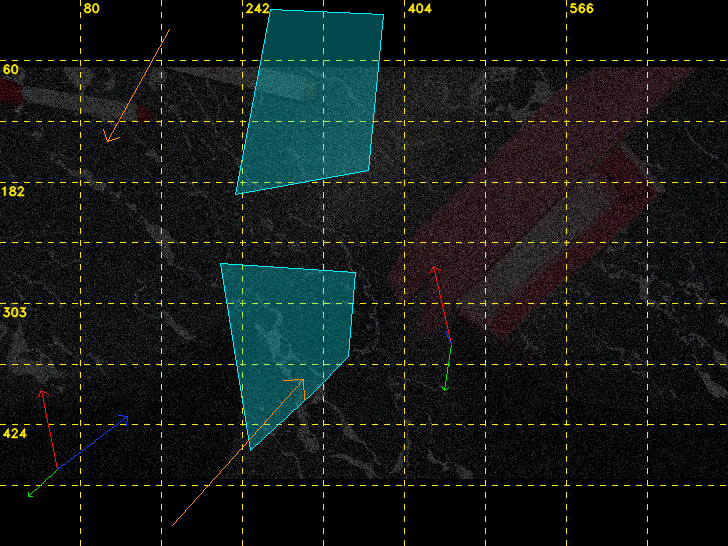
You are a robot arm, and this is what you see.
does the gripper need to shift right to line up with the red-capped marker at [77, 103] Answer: no
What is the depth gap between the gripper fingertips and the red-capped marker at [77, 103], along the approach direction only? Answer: roughly 5.4 inches
